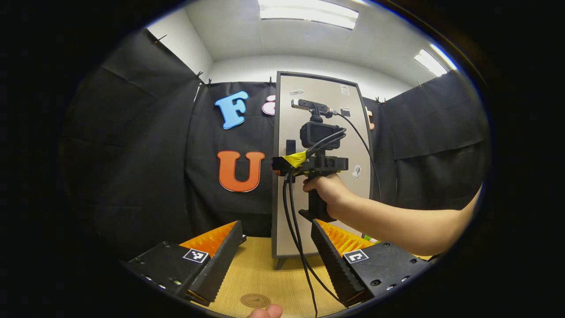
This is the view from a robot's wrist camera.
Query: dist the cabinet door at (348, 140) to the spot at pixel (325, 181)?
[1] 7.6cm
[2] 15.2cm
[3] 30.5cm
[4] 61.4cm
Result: 3
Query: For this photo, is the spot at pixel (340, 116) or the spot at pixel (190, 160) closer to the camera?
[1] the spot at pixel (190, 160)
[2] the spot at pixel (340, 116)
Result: 2
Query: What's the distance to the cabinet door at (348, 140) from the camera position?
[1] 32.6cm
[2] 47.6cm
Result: 2
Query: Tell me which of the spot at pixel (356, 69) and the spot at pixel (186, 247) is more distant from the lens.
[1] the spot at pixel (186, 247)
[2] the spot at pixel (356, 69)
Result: 2
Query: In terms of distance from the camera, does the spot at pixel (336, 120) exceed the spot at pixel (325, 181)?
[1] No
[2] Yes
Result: 2
